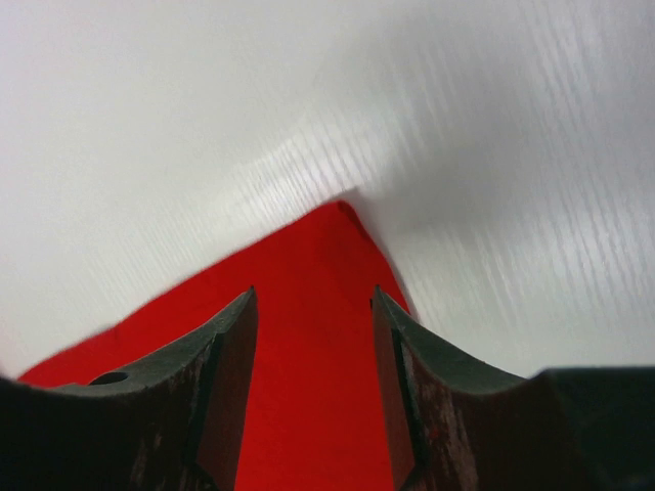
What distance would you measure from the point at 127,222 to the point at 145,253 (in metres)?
0.020

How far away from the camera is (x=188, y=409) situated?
3.04 inches

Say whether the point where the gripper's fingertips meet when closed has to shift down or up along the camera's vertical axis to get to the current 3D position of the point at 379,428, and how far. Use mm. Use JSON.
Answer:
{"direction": "down", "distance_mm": 78}

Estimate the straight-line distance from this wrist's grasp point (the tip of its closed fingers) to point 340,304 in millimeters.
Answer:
50

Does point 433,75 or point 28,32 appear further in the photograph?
point 28,32

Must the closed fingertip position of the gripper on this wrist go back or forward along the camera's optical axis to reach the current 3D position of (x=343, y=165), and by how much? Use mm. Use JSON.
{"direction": "forward", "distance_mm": 26}

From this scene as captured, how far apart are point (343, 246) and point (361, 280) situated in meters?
0.019

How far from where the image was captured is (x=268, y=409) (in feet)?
0.784

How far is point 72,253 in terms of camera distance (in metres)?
0.255

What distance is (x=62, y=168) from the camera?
0.758 feet

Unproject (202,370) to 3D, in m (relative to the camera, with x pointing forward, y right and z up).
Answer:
(0.085, -0.027, -0.026)

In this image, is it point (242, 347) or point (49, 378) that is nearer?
point (242, 347)

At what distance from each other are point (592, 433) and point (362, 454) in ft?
0.722

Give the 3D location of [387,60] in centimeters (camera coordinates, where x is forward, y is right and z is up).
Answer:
(15.4, 2.2, 7.2)

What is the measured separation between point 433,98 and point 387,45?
0.027 meters

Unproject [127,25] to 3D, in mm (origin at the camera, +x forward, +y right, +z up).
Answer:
(185, -95, 104)

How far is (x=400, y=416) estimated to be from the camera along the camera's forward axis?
9.2cm

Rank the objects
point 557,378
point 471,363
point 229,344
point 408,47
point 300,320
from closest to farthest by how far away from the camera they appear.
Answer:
point 557,378, point 471,363, point 229,344, point 408,47, point 300,320

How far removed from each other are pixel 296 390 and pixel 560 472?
20.4 cm

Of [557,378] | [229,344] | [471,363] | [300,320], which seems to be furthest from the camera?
[300,320]

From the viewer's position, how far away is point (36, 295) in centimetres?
28.4

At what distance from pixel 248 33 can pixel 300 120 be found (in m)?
0.042

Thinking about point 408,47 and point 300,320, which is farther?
point 300,320

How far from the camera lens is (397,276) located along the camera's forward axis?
18.5 cm

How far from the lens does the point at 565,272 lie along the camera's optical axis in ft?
0.526

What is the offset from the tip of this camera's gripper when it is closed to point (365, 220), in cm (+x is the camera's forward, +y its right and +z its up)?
(3.2, 2.2, 3.2)

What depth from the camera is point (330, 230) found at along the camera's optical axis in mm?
184
